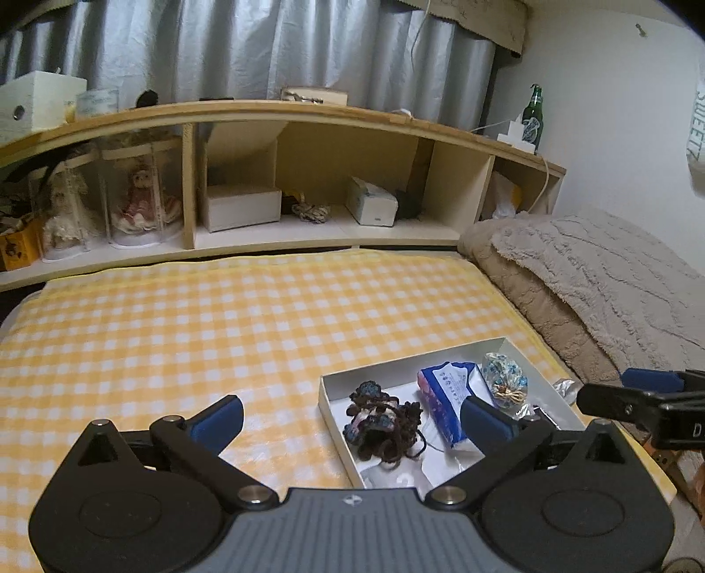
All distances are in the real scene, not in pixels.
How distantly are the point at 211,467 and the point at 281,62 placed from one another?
94.5cm

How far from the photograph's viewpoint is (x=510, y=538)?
0.044 meters

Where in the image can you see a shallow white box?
(335,399)

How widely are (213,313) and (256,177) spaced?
401 mm

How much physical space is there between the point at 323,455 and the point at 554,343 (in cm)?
51.5

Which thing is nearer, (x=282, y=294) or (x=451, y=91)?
(x=282, y=294)

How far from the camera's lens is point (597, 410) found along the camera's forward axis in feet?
0.470

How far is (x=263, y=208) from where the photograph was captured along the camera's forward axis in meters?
0.693

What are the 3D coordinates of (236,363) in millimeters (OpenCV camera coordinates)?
(-157, 57, 428)

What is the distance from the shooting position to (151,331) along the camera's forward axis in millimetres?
430

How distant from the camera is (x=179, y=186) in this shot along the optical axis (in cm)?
57.8

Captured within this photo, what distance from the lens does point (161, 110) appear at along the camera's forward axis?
396mm

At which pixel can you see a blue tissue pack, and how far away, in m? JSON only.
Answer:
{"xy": [445, 397], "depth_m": 0.380}

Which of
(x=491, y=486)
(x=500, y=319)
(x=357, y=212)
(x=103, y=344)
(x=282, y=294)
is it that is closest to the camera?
(x=491, y=486)

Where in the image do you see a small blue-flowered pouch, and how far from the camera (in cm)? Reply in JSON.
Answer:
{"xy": [505, 379], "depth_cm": 42.5}

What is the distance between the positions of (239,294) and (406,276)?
33.7cm

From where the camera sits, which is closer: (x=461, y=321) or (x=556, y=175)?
(x=461, y=321)

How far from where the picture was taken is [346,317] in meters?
0.546

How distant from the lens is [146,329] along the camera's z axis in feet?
1.413

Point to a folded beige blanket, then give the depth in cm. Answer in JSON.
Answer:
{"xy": [595, 282], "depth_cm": 50.7}

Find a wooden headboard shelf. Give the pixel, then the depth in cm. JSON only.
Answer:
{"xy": [273, 110], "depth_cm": 48.1}

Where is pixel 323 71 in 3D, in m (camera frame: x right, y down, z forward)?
(-0.076, -0.679, 0.702)

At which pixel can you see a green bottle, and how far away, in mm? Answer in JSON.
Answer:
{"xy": [533, 117], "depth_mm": 803}
